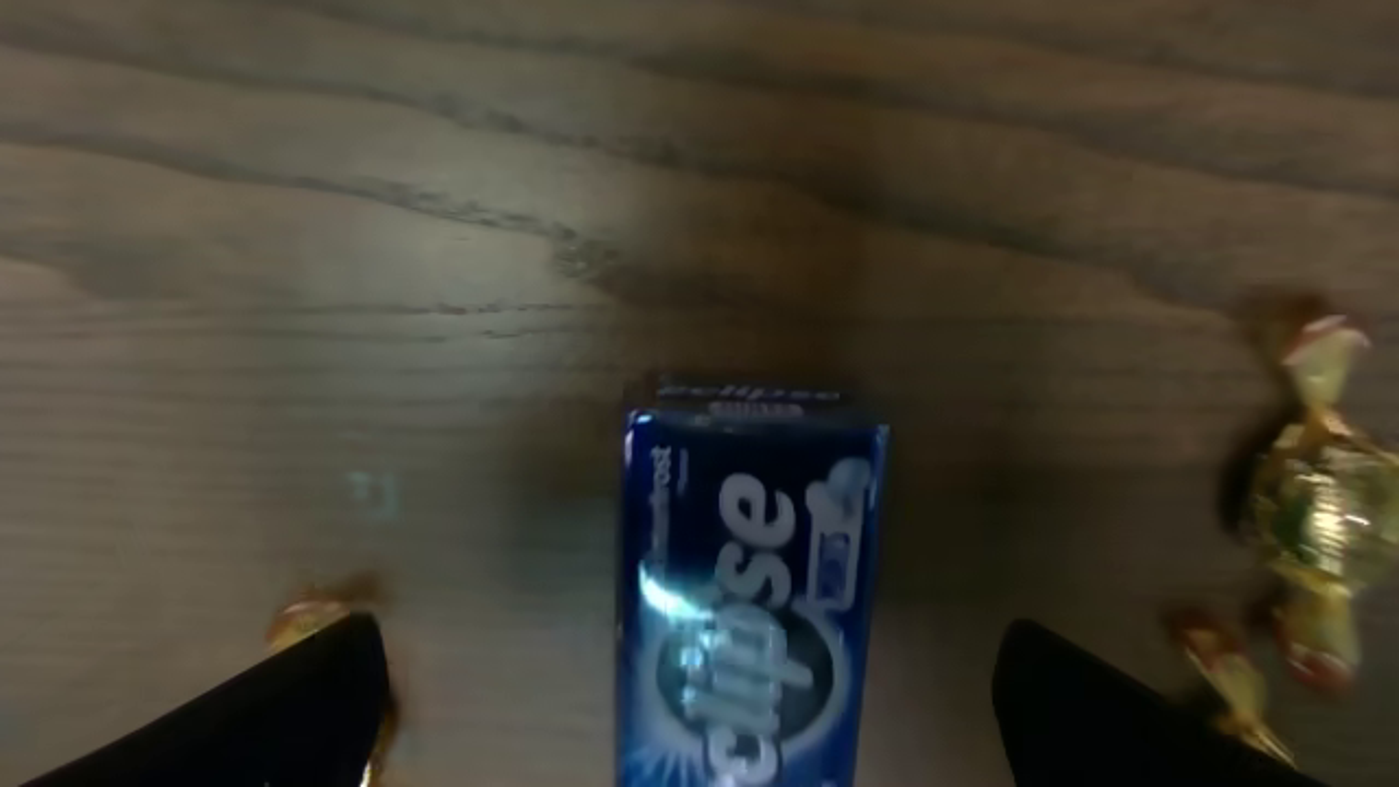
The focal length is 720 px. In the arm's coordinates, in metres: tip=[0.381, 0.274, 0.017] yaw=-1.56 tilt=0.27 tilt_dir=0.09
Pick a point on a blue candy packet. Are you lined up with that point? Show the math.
Blue candy packet: at (746, 580)
Going straight down, the gripper lands at: (697, 609)
Error right in the image ≈ 0.006 m
Error up in the image ≈ 0.005 m
Image right, in the arm's axes = (cos(yaw), sin(yaw)) = (cos(-1.56), sin(-1.56)) = (0.011, -1.000)
Image up, in the arm's axes = (-sin(yaw), cos(yaw)) = (1.000, 0.011)
Move = error right · image right + error up · image up = 0.006 · (0.011, -1.000) + 0.005 · (1.000, 0.011) = (0.005, -0.006) m
Target = tip + move = (0.381, 0.274) + (0.005, -0.006) = (0.386, 0.268) m
Distance to move = √(0.005² + (-0.006)²) = 0.008 m
Lined up (within 0.02 m)? 0.008 < 0.02, so yes
